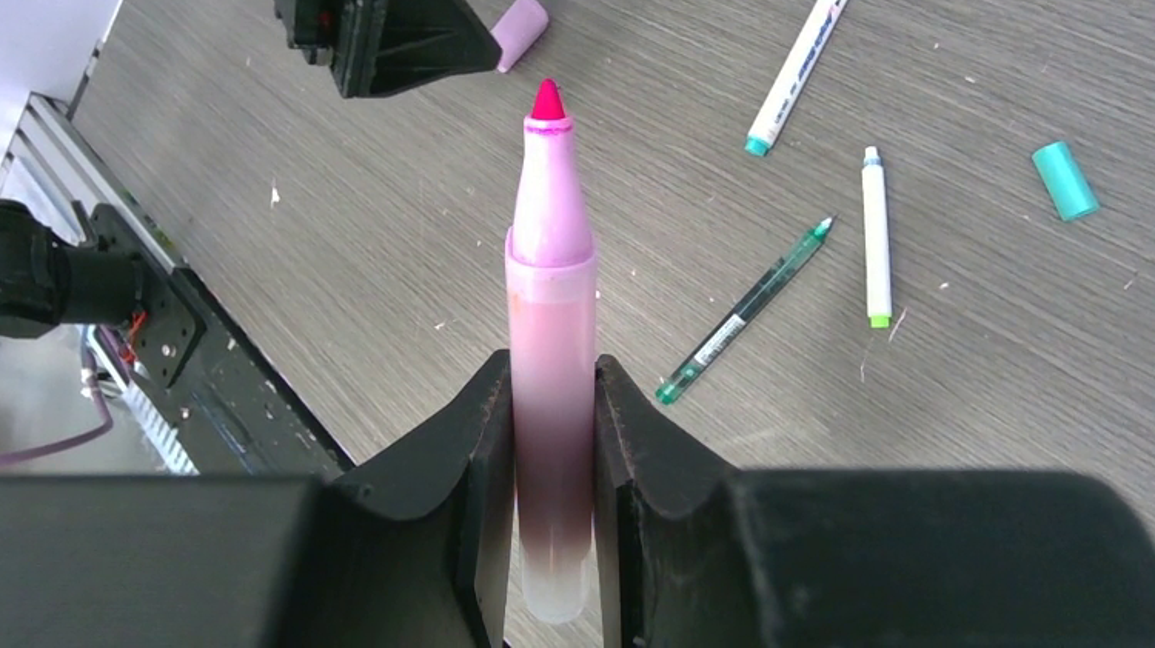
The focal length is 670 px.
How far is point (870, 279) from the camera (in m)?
0.295
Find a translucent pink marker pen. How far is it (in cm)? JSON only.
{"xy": [552, 233], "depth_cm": 9.9}
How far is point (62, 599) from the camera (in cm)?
3.0
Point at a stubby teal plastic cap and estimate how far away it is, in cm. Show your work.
Pixel: (1063, 179)
Edge pixels: (1046, 145), (1081, 215)
Size in the image = √((1081 - 1046)² + (215 - 145)²) = 78 px
Real size ≈ 3.1 cm
Distance from the camera = focal length × real size / size in the image = 670 × 3.1 / 78 = 26.6 cm
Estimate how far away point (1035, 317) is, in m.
0.270
